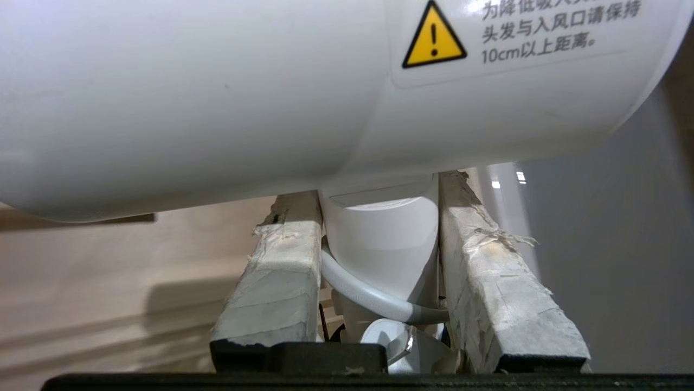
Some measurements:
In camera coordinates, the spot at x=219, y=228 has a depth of 542 mm.
